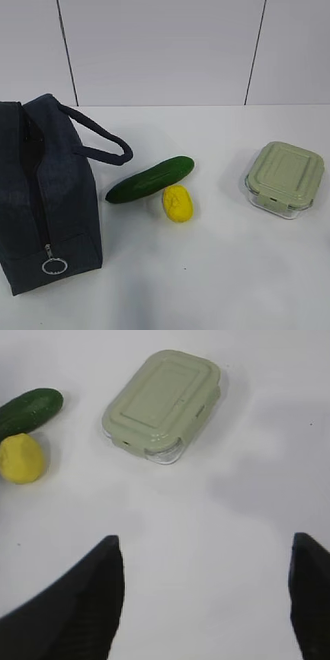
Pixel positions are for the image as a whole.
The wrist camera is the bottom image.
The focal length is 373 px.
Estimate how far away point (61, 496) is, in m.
0.448
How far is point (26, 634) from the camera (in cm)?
6.8
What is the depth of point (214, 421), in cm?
47.0
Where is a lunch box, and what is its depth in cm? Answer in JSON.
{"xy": [162, 404], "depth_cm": 41.8}
